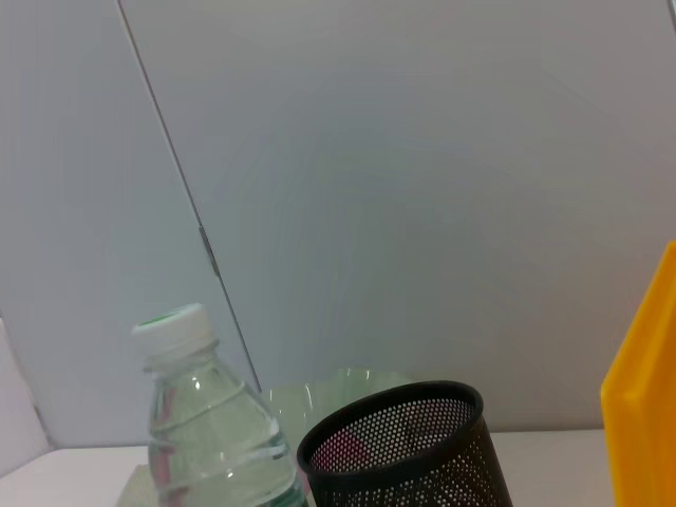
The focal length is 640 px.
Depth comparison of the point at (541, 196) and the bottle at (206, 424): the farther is the point at (541, 196).
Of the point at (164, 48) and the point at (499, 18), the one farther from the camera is the point at (164, 48).
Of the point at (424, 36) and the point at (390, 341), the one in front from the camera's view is the point at (424, 36).
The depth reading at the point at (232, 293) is 57.8 cm.
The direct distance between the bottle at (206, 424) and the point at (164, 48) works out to 37.8 cm.
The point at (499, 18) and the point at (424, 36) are 5.0 cm apart.
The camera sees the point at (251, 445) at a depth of 26.4 cm.
